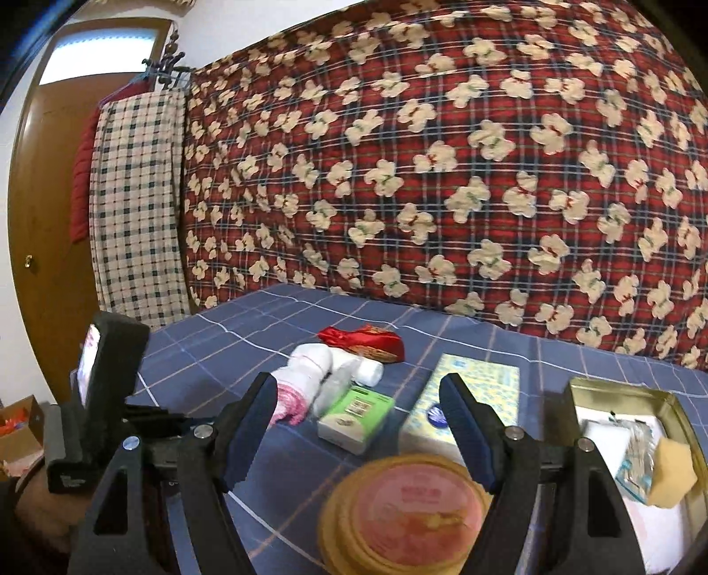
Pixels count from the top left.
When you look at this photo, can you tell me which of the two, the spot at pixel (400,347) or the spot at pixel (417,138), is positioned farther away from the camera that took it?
the spot at pixel (417,138)
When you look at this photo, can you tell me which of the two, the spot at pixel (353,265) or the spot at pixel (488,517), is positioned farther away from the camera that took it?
the spot at pixel (353,265)
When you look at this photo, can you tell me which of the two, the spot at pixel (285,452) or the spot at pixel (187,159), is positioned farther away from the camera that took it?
the spot at pixel (187,159)
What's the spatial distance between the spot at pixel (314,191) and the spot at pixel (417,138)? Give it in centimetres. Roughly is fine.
approximately 25 cm
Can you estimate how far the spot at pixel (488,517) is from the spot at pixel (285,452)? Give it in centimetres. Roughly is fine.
approximately 22 cm
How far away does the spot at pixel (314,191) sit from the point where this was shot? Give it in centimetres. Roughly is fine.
approximately 54 cm
